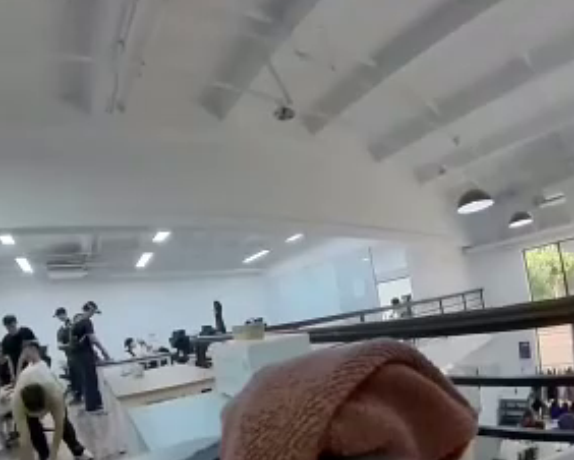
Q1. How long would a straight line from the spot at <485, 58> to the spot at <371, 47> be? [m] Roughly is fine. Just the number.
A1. 1.50

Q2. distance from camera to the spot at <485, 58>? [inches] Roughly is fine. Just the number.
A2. 135

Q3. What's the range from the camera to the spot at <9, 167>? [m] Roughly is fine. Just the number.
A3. 2.33

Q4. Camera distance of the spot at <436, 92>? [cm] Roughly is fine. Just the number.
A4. 411

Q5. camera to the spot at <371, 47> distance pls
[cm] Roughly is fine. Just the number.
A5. 341

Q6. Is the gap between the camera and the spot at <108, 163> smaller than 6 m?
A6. Yes

